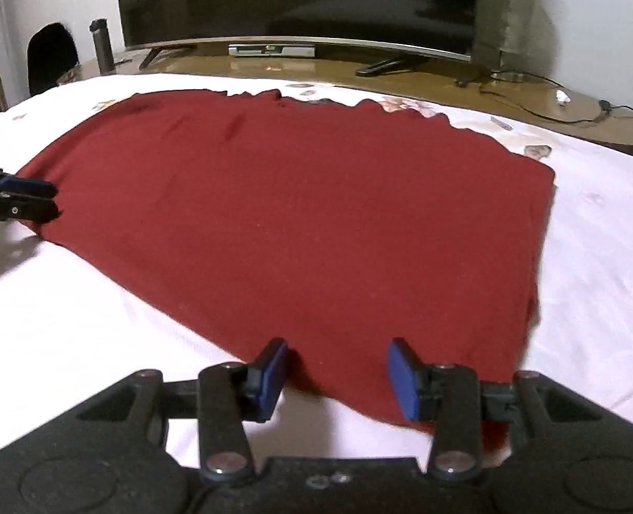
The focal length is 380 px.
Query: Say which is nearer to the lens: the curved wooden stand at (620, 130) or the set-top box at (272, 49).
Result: The curved wooden stand
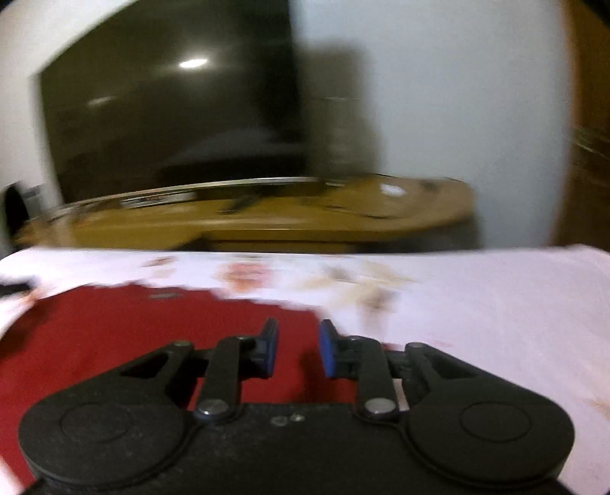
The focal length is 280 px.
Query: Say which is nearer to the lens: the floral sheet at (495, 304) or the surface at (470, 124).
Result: The floral sheet at (495, 304)
